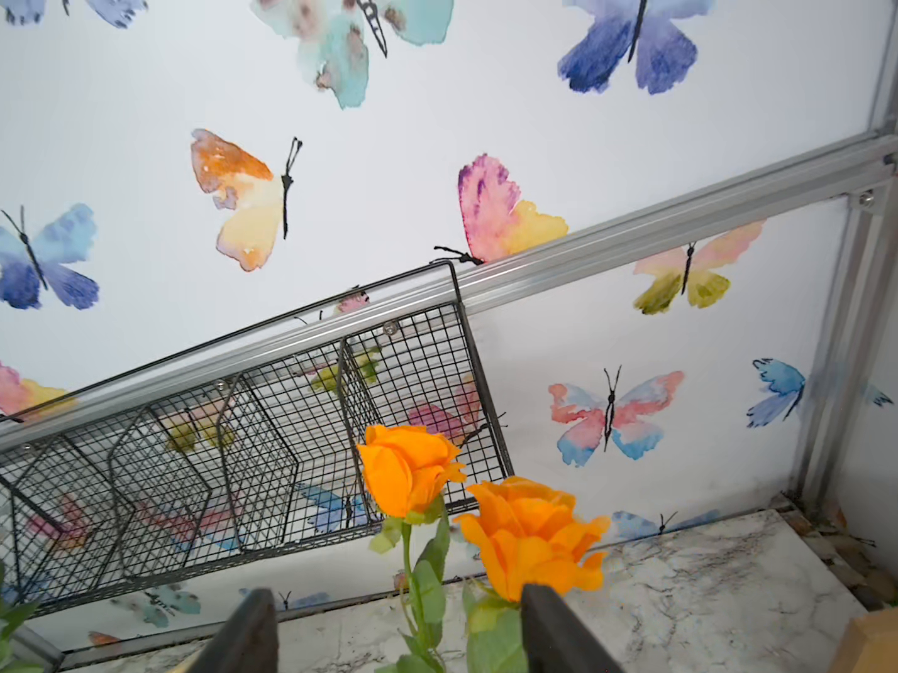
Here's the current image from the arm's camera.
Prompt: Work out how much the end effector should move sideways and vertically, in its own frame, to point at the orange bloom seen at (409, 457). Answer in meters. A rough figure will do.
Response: right: 0.01 and down: 0.07

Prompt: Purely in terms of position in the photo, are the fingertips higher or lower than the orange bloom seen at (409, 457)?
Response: lower

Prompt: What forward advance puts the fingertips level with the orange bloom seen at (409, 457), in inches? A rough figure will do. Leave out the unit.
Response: 6

